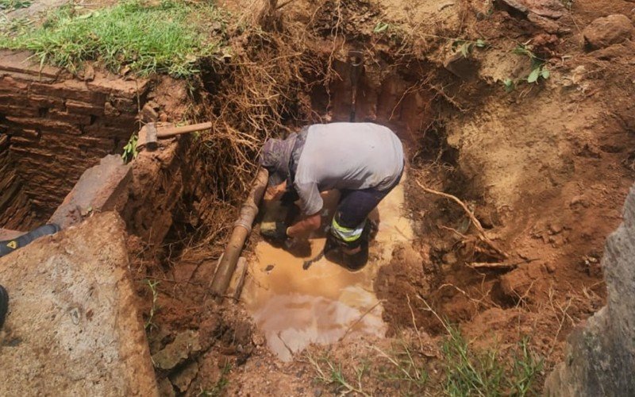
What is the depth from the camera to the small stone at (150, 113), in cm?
295.1
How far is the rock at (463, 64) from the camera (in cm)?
381.1
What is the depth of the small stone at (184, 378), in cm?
255.3
